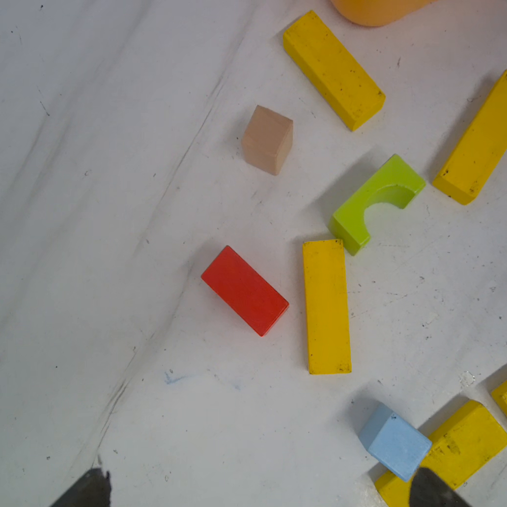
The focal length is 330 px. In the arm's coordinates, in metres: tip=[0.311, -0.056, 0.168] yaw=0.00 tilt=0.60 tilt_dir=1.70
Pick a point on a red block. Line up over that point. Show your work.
Red block: pixel (244, 291)
Spot straight below the gripper: (267, 394)
Error right in the image ≈ -0.014 m
Error up in the image ≈ 0.070 m
Image right, in the arm's axes = (cos(yaw), sin(yaw)) = (cos(0.00), sin(0.00)) = (1.000, 0.000)
Image up, in the arm's axes = (-sin(yaw), cos(yaw)) = (0.000, 1.000)
Move = error right × image right + error up × image up = -0.014 × (1.000, 0.000) + 0.070 × (0.000, 1.000) = (-0.014, 0.070) m
Target = tip + move = (0.311, -0.056) + (-0.014, 0.070) = (0.297, 0.014) m
Distance to move = √((-0.014)² + 0.070²) = 0.071 m
Lined up already (within 0.02 m)? 0.071 ≥ 0.02, so no
